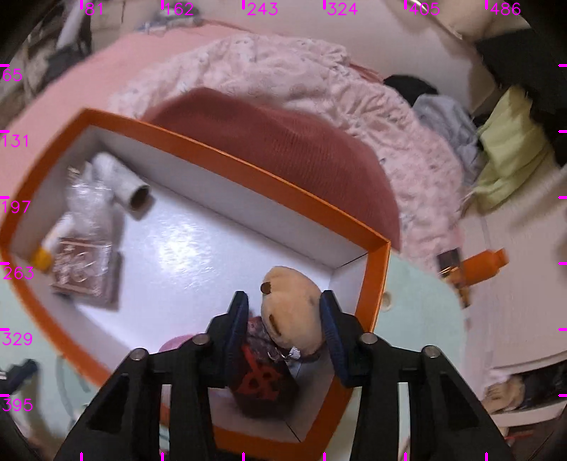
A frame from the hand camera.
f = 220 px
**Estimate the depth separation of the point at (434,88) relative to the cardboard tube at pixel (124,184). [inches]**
20.8 inches

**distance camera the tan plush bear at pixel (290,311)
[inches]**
4.2 inches

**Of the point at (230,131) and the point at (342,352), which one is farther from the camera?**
The point at (230,131)

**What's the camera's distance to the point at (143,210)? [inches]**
5.5 inches

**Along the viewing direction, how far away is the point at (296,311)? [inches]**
4.2 inches

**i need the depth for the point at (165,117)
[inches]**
6.2 inches

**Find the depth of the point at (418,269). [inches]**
7.9 inches

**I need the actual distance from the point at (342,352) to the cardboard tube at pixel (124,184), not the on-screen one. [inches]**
6.6 inches

